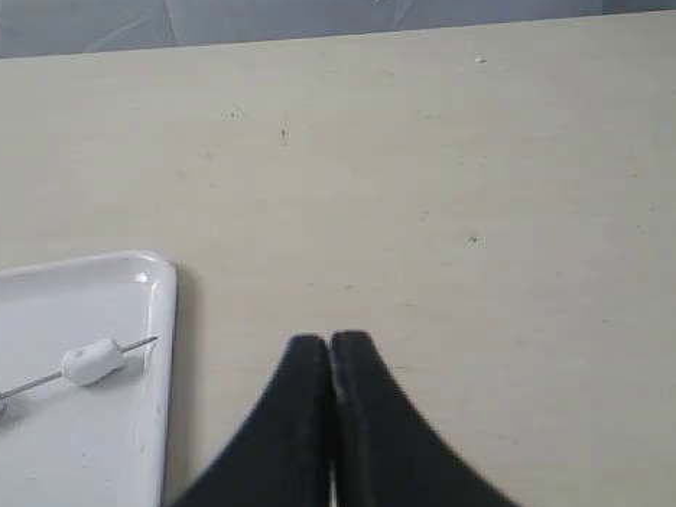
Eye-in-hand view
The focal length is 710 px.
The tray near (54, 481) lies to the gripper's left.
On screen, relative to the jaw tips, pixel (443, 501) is lower.
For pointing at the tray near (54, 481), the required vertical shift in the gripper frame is down.
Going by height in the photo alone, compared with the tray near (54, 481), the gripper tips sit higher.
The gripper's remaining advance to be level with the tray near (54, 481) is 15.0 centimetres.
